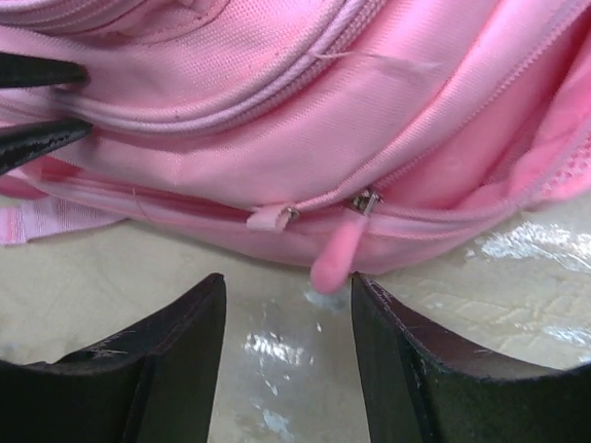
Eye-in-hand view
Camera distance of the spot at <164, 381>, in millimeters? 76 mm
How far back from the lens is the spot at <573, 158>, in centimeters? 13.2 cm
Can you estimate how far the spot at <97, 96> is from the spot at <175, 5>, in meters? 0.042 m
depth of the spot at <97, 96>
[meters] 0.128 m
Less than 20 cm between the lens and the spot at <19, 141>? yes
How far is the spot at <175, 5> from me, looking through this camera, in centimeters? 10.6 cm
